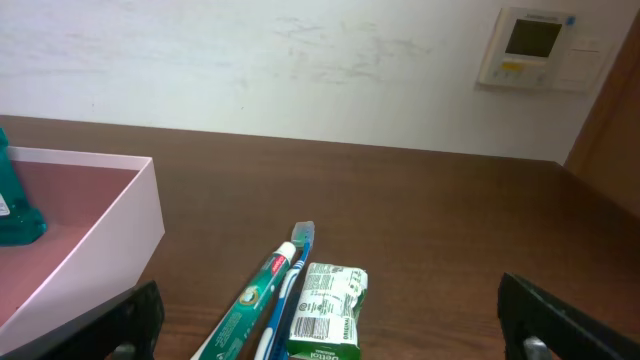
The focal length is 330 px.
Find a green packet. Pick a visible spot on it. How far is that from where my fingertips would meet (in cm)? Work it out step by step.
Where the fingertips would meet: pixel (316, 297), depth ≈ 9.5 cm
Green packet: pixel (323, 333), depth ≈ 23.6 cm
Forward = object depth - fingertip depth = 23.6 - 9.5 = 14.1 cm
Right of the fingertips ≈ 0.5 cm
Down from the fingertips ≈ 7.8 cm
Total distance = √(forward² + right² + down²) = √(14.1² + 0.5² + 7.8²) = 16.1 cm
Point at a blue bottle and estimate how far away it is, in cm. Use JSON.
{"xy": [23, 226], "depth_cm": 30.9}
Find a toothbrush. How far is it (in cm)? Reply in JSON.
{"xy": [305, 228], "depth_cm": 36.8}
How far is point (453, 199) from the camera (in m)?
0.50
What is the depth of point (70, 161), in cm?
30.1
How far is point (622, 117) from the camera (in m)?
0.57
